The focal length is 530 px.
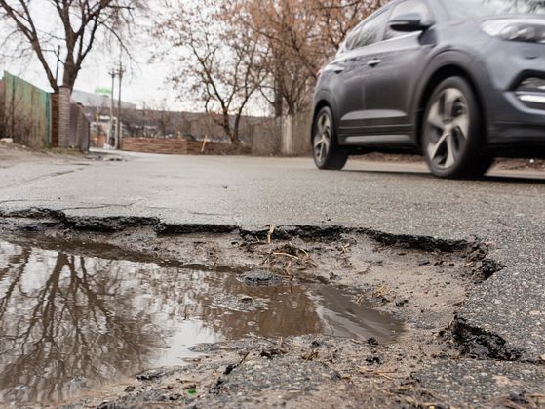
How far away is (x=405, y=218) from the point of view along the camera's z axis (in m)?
2.77

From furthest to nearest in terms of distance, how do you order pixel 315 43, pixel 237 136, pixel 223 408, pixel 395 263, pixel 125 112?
pixel 125 112 > pixel 237 136 > pixel 315 43 > pixel 395 263 > pixel 223 408

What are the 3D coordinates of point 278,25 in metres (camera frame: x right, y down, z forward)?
(0.20, -6.37, 18.91)

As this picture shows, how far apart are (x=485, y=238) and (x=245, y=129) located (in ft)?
88.1

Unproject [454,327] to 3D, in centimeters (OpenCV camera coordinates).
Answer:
(48, 32, 142)

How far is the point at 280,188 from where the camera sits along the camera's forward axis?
4285mm

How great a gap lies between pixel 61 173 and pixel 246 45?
63.5 ft

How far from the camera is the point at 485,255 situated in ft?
6.75

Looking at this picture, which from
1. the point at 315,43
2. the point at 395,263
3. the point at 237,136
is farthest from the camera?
the point at 237,136

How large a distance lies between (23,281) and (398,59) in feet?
14.1

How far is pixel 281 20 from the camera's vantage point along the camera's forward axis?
18425mm

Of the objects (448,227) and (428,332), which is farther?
(448,227)

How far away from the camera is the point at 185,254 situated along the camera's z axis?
232cm

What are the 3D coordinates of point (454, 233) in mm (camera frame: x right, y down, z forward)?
(796, 128, 2355)

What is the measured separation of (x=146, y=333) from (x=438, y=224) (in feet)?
5.43

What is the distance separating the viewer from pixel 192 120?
33142 mm

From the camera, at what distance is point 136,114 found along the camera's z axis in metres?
48.2

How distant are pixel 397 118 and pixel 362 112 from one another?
0.57 meters

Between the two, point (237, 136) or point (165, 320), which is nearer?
point (165, 320)

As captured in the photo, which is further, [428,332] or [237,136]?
[237,136]

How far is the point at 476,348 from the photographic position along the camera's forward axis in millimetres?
1282

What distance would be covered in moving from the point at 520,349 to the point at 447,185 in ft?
10.3

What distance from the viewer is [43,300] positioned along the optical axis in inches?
63.0
